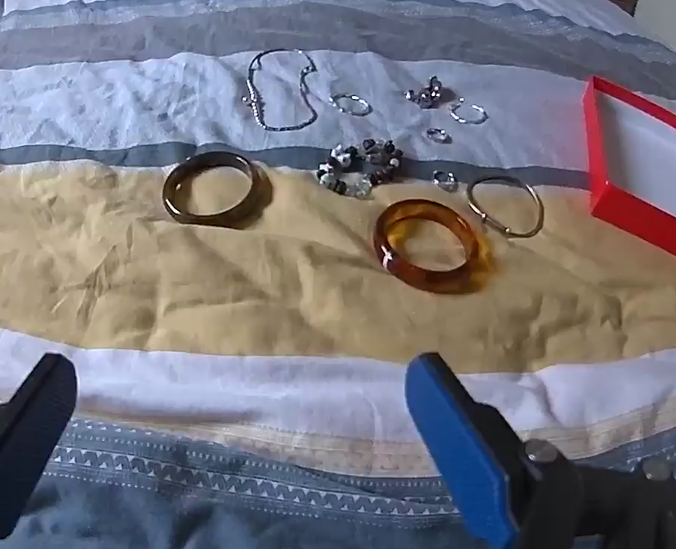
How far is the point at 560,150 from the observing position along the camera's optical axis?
1.352 feet

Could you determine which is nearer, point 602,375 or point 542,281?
point 602,375

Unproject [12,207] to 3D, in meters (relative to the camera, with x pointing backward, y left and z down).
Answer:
(-0.302, 0.264, -0.051)

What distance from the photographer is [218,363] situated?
0.249 meters

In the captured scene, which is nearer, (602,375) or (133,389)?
(133,389)

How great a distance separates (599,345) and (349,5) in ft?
1.812

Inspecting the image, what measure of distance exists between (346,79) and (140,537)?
445mm

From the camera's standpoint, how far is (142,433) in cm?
20.8

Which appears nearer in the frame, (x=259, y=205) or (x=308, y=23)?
(x=259, y=205)

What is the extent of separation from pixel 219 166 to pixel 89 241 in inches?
4.78

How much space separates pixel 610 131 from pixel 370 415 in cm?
43.3

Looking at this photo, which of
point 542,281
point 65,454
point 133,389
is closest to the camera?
point 65,454

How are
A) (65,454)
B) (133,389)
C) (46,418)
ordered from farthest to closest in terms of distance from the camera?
(133,389)
(65,454)
(46,418)

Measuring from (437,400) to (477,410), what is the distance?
0.011 metres

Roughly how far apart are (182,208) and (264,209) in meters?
0.063

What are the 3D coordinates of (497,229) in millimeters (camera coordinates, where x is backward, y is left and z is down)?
(-345, -127, -33)

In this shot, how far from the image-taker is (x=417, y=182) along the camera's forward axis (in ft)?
1.194

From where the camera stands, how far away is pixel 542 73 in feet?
1.643

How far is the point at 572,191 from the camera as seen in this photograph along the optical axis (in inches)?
14.92

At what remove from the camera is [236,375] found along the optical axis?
0.245 metres

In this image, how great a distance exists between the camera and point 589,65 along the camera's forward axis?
54.3cm

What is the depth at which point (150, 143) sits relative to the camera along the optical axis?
364 millimetres

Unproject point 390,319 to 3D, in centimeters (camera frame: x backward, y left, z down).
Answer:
(-28.1, -3.3, 2.8)
